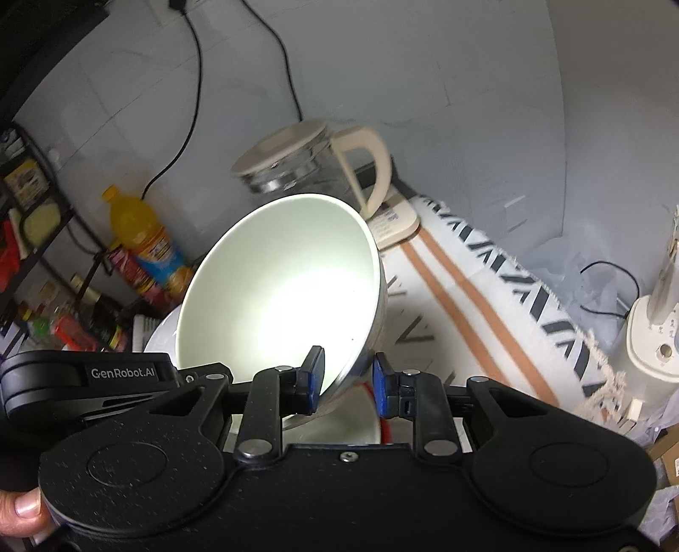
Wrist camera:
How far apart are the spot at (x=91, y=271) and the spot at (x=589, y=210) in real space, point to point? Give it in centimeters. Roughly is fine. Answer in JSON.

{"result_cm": 120}

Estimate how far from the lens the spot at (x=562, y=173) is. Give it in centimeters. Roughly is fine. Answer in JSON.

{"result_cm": 67}

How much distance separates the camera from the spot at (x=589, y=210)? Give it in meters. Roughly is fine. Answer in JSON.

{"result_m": 0.70}

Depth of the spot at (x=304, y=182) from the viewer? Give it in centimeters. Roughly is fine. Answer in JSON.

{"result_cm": 37}

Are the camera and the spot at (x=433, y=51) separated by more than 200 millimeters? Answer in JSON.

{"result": true}

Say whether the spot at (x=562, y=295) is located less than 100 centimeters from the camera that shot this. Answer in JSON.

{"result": true}

